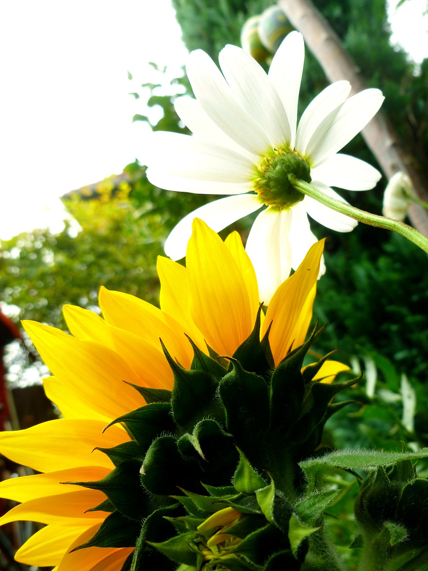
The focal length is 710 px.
How wide does the hand have to open to take the pointed green sepal at 191,395? Answer in cm. Reply in plain English.
The real width of the pointed green sepal at 191,395 is roughly 1.5 cm.

What's your best estimate of how long the yellow petal at 217,291 is? Answer in cm. Reply in plain English.
In real life, the yellow petal at 217,291 is about 4.5 cm long.

What's the end-to-end length of the white petal at 288,76? Answer in cm. Reply in plain English.
The longest side of the white petal at 288,76 is approximately 3.9 cm.

